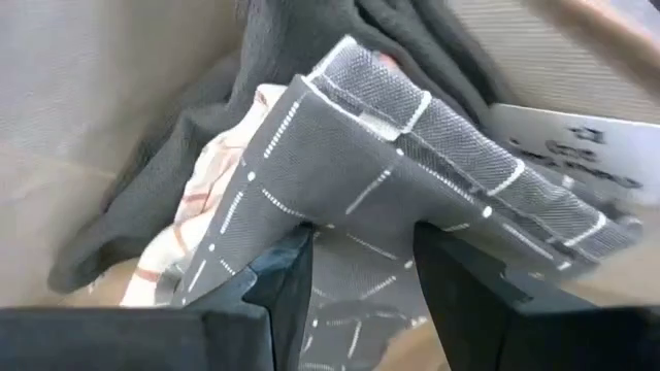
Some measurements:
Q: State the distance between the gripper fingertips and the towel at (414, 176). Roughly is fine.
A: 1 inch.
